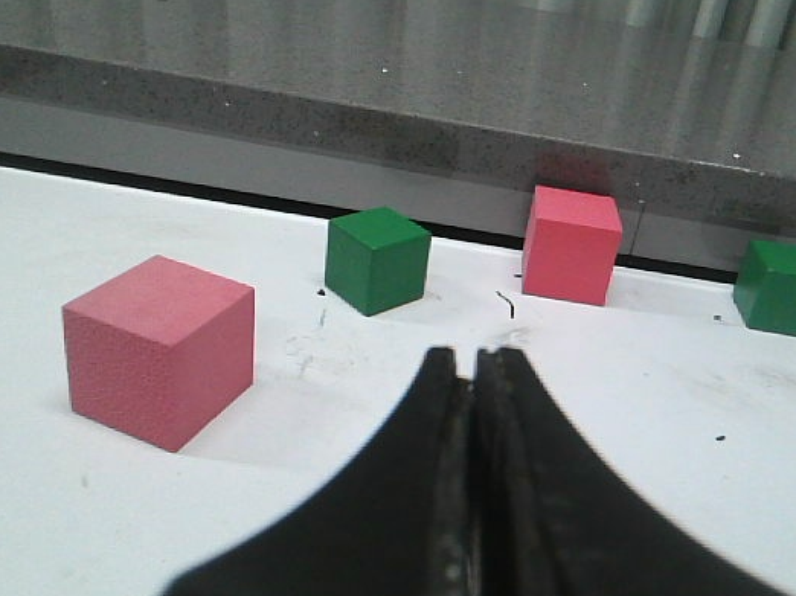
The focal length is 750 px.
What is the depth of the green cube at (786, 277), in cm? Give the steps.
Physical span ≈ 6.6 cm
Opposite edges: (778, 333), (792, 244)
Apparent span = √((792 − 778)² + (333 − 244)²) = 90 px
Distance = focal length × physical span ÷ apparent span = 750 × 6.6 ÷ 90 = 55.0 cm
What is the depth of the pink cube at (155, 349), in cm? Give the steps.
Physical span ≈ 9.4 cm
Opposite edges: (62, 317), (251, 383)
Apparent span = √((251 − 62)² + (383 − 317)²) = 200 px
Distance = focal length × physical span ÷ apparent span = 750 × 9.4 ÷ 200 = 35.2 cm
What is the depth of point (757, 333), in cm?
52.6
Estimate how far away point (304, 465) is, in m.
0.349
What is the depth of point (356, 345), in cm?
44.0
